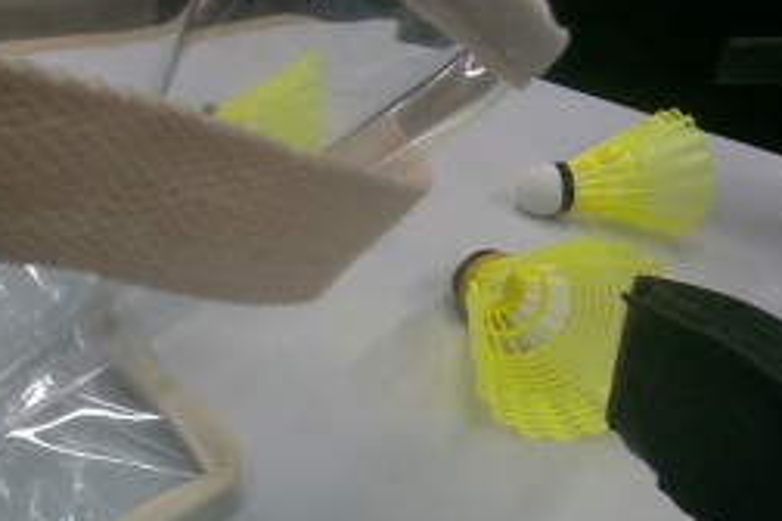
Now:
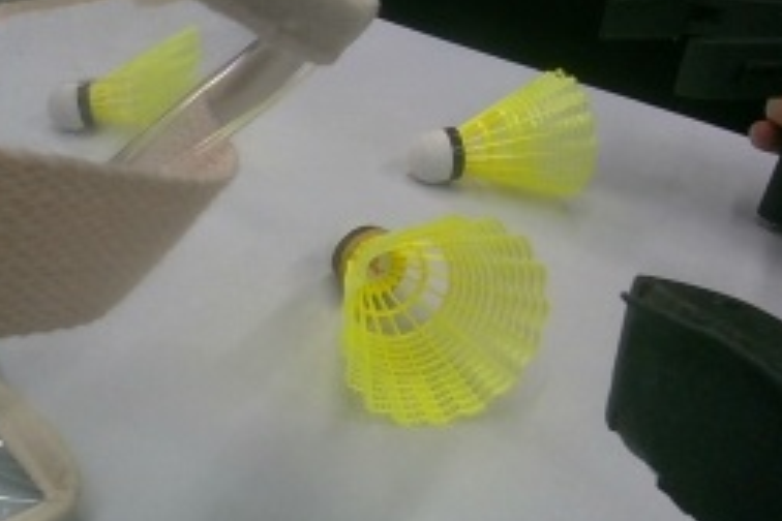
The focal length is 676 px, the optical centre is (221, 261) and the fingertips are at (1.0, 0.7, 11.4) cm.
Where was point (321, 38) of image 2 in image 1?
[526, 66]
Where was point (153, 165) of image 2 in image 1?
[361, 165]
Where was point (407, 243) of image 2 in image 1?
[530, 267]
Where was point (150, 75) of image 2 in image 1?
[273, 106]
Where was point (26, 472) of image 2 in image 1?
[188, 449]
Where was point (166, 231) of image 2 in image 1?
[370, 227]
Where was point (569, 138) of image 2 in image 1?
[684, 176]
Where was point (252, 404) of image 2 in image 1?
[382, 408]
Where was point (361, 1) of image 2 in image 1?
[560, 35]
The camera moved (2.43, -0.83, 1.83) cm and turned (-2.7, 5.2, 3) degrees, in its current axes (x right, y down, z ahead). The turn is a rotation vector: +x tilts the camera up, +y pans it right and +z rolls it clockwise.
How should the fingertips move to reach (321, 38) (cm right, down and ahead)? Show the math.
Same point in image 1: (526, 66)
Lens distortion: small
Corrected for the turn = (526, 66) rotated by (2.7, -5.2, -3) degrees = (448, 25)
Shift in x = 448 - 321 = 127 px
Pixels from centre = 448 - 221 = 227 px
Depth = (focal length * move right - pixels from centre * move ahead) / shift = (676 * 2.43 - 227 * 1.83) / 127 = (1642.68 - 415.41) / 127 = 1227.27 / 127 = 9.7 cm
Right of the camera = (x - centre x) * depth / focal length = (321 - 221) * 9.7 / 676 = 1.4 cm
Down from the camera = (y - centre y) * depth / focal length = (38 - 261) * 9.7 / 676 = -3.2 cm
From the fingertips = (right, down, depth) - fingertips = (1.4, -3.2, 9.7) - (1.0, 0.7, 11.4) = (0.4, -3.9, -1.7) cm
Is that point where the fingertips would close? no
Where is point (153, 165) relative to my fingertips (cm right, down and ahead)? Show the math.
Same point in image 1: (361, 165)
Lens distortion: small
Corrected for the turn = (361, 165) rotated by (2.7, -5.2, -3) degrees = (293, 128)
Shift in x = 293 - 153 = 140 px
Pixels from centre = 293 - 221 = 72 px
Depth = (focal length * move right - pixels from centre * move ahead) / shift = (676 * 2.43 - 72 * 1.83) / 140 = (1642.68 - 131.76) / 140 = 1510.92 / 140 = 10.8 cm
Right of the camera = (x - centre x) * depth / focal length = (153 - 221) * 10.8 / 676 = -1.1 cm
Down from the camera = (y - centre y) * depth / focal length = (165 - 261) * 10.8 / 676 = -1.5 cm
From the fingertips = (right, down, depth) - fingertips = (-1.1, -1.5, 10.8) - (1.0, 0.7, 11.4) = (-2.1, -2.2, -0.6) cm
Is that point where the fingertips would close? no
